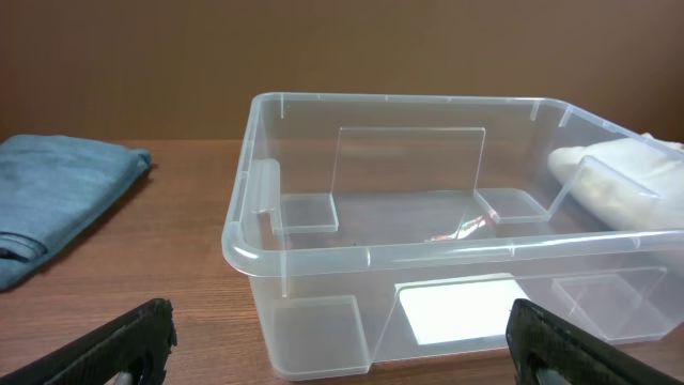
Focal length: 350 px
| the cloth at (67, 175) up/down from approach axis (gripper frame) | 8.0 cm down |
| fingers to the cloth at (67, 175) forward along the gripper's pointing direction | 28.3 cm |
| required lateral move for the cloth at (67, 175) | left |
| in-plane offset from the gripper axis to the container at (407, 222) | 7.8 cm to the right / 14.5 cm down |
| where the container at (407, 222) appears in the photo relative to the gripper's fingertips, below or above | above |
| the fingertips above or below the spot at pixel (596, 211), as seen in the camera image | below |
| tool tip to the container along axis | 29.2 cm |
